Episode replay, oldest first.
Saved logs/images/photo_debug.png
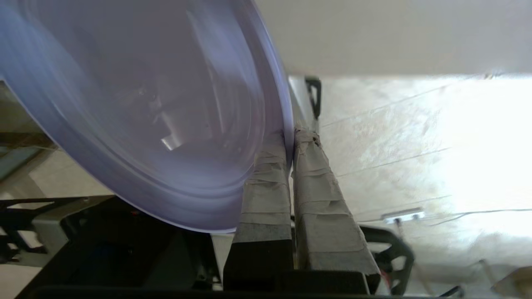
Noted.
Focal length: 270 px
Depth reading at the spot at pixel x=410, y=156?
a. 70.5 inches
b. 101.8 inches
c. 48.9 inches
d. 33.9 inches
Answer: c. 48.9 inches
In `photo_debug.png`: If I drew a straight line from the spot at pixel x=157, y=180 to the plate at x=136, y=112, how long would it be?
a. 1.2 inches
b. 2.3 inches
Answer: b. 2.3 inches
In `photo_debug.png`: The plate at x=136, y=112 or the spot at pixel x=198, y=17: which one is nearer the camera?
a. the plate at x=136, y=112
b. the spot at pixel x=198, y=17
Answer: b. the spot at pixel x=198, y=17
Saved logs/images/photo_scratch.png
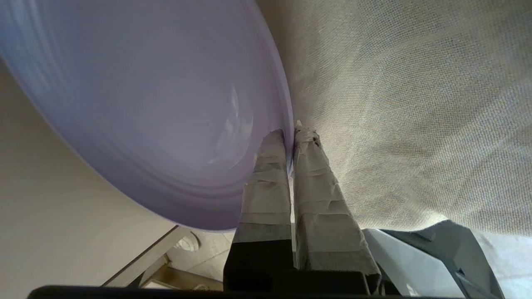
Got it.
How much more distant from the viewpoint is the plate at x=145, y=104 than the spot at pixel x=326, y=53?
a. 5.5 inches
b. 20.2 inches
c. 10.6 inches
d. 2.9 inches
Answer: d. 2.9 inches
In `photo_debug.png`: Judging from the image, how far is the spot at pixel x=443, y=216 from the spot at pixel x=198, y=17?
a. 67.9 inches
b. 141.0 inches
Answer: a. 67.9 inches
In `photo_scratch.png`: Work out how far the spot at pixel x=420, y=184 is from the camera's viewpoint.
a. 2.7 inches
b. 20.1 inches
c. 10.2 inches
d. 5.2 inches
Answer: d. 5.2 inches
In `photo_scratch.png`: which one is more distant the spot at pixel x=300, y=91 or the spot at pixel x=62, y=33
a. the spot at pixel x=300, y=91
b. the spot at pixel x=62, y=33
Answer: b. the spot at pixel x=62, y=33
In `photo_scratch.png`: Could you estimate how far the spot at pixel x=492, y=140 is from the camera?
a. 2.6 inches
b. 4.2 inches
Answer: b. 4.2 inches
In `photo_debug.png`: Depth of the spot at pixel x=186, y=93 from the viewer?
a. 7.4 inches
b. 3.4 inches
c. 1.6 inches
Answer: a. 7.4 inches
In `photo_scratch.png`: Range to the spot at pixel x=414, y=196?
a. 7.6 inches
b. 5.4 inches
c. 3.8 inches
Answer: b. 5.4 inches
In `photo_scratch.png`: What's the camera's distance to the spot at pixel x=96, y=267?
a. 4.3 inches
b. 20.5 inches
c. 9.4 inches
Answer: c. 9.4 inches
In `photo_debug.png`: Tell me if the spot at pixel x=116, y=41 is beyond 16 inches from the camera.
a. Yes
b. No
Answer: b. No
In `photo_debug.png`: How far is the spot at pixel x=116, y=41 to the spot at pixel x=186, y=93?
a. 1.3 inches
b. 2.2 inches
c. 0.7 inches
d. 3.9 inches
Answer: b. 2.2 inches
